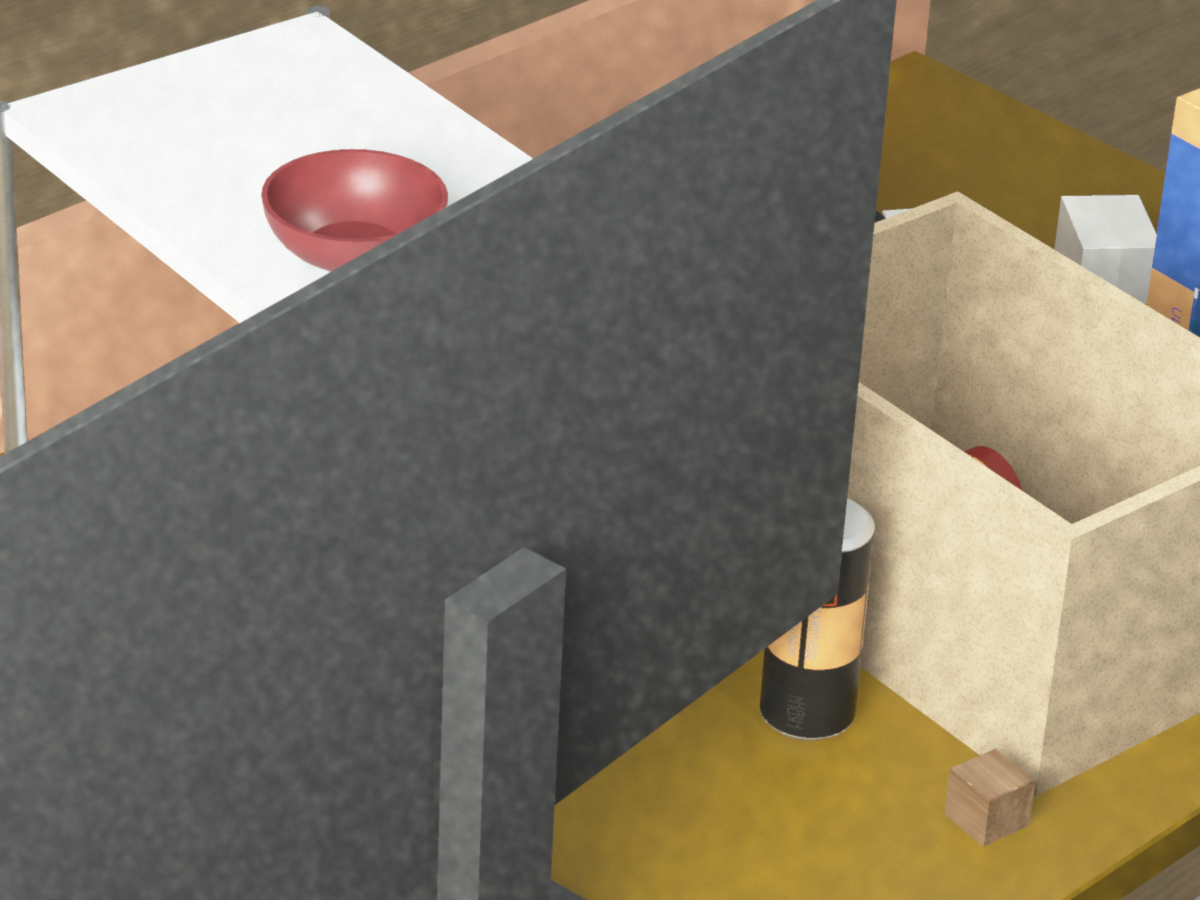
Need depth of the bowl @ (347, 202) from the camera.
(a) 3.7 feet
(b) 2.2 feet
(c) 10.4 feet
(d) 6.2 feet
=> (d) 6.2 feet
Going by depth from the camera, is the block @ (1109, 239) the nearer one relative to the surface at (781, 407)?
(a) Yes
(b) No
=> (b) No
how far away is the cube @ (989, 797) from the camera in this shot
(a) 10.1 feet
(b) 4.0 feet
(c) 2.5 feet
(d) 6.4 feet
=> (d) 6.4 feet
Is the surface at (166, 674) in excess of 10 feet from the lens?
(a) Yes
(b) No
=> (b) No
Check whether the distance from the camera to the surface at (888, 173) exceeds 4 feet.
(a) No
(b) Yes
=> (b) Yes
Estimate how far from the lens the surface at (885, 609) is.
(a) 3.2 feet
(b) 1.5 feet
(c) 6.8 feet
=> (c) 6.8 feet
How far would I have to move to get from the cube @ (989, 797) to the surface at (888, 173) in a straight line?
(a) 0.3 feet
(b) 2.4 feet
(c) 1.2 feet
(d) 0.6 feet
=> (b) 2.4 feet
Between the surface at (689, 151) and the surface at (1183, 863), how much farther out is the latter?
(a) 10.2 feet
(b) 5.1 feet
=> (b) 5.1 feet
